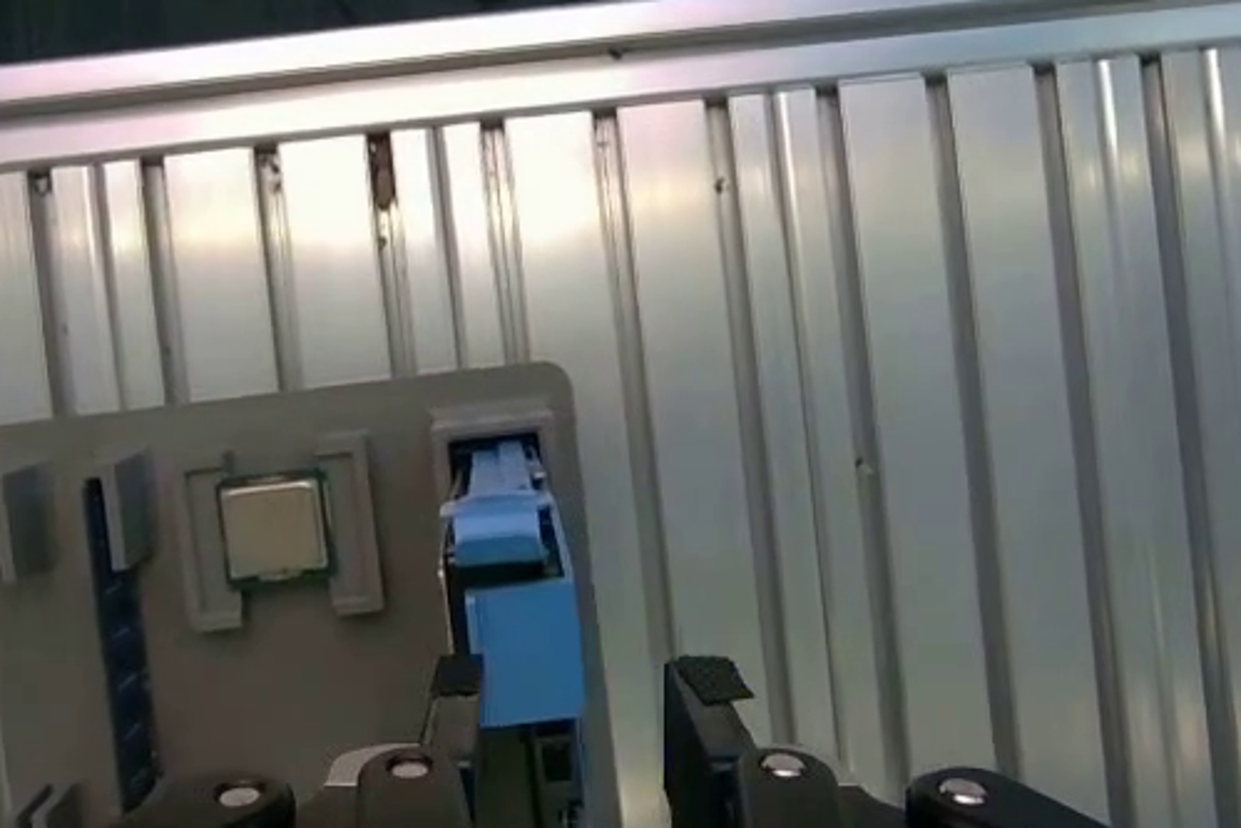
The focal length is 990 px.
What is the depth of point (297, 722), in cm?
33.6
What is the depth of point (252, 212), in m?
0.346
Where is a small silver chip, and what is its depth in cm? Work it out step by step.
Pixel: (274, 518)
Edge pixels: (268, 478), (277, 577)
Size in the image = √((277 - 268)² + (577 - 478)²) = 99 px
Actual size ≈ 3.3 cm
Depth = focal length × actual size / size in the image = 990 × 3.3 / 99 = 33.0 cm
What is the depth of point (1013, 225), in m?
0.352
